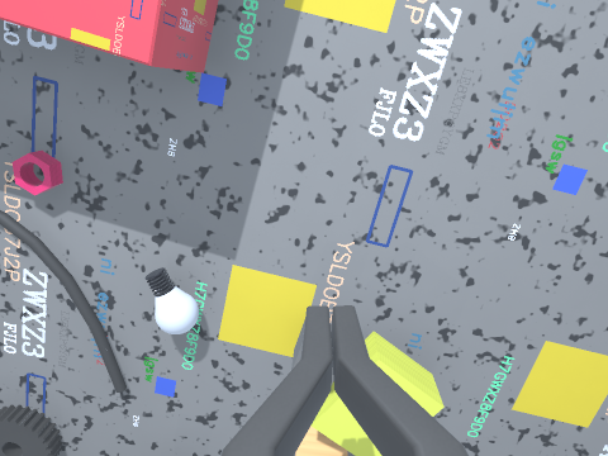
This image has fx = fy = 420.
What's the camera's distance to the nut seen at (29, 176)?
=> I'd say 22.0 cm.
Say how far the point at (65, 99) is from the bulb seen at (171, 304).
=> Around 11.8 cm.
Which is farther from the spot the photo was taken from, the gear seen at (23, 432) or the bulb seen at (171, 304)?
=> The gear lies farther out.
